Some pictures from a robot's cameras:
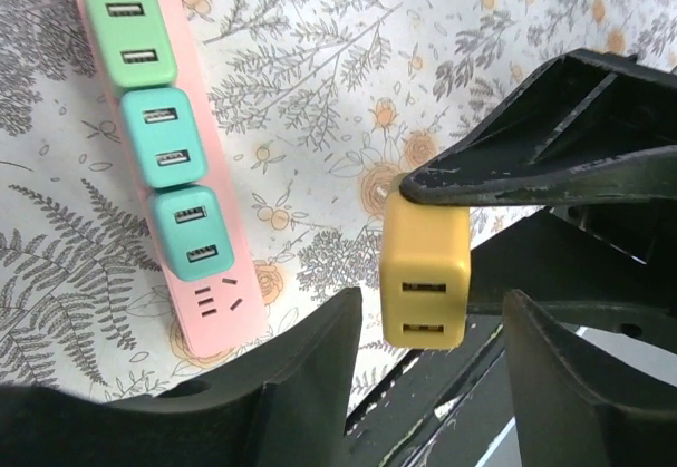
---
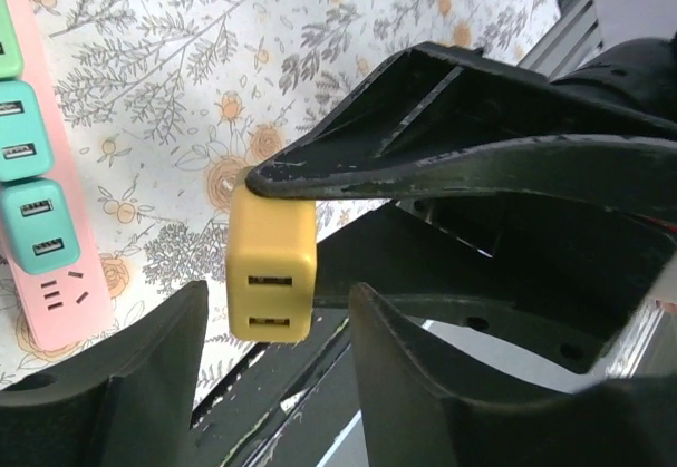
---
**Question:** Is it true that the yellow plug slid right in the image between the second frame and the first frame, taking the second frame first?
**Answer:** Yes.

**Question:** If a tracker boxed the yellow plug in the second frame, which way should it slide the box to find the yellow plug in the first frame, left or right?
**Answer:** Right.

